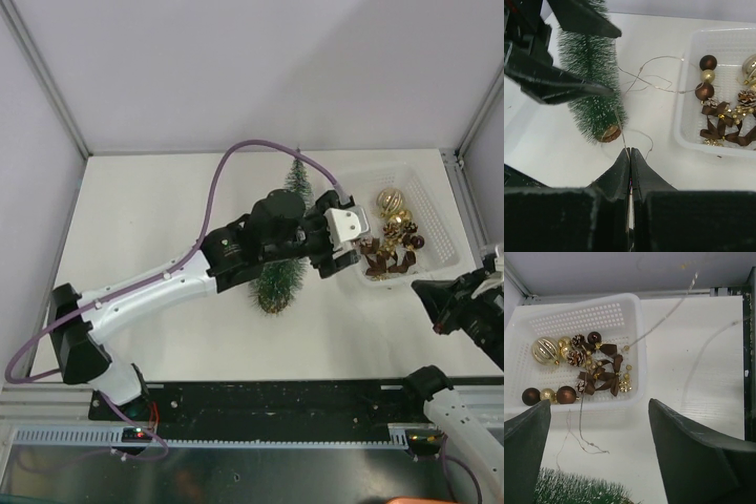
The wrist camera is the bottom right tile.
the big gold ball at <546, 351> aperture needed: 6.7 centimeters.
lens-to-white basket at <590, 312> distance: 50.3 centimeters.
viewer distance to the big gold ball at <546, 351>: 51.8 centimeters.
